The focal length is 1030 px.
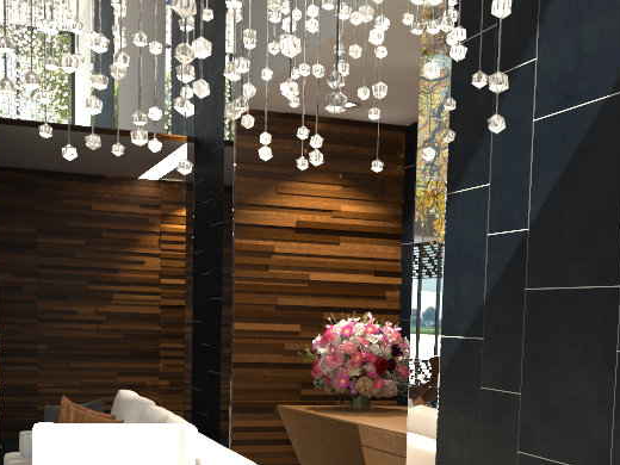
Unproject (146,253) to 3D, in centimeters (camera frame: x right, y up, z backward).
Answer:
(-178, -25, -1158)

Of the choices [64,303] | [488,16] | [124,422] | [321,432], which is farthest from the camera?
[64,303]

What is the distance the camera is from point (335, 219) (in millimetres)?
7712

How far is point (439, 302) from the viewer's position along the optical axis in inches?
163

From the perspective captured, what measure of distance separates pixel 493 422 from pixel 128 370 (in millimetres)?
8276

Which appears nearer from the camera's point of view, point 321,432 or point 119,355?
point 321,432

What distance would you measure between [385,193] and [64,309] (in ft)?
15.7

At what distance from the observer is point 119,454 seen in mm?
4432

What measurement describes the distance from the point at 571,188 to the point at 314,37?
2.87 m

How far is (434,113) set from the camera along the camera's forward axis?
14.1ft

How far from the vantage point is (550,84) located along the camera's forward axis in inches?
136

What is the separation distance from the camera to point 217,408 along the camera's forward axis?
7744 millimetres

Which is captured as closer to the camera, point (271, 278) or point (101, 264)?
point (271, 278)

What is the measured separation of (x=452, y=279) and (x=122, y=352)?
7.91 m

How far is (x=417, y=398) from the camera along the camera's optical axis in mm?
4265

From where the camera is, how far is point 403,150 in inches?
311

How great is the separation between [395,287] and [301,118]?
4.59ft

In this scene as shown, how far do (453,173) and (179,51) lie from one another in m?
2.06

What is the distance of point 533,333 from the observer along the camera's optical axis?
11.2 ft

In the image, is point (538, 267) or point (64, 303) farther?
point (64, 303)

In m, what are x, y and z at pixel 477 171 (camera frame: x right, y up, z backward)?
(0.62, 0.22, -3.90)

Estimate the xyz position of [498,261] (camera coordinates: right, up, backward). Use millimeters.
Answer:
(673, -102, -3680)

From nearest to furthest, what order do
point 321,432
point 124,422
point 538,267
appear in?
1. point 538,267
2. point 124,422
3. point 321,432
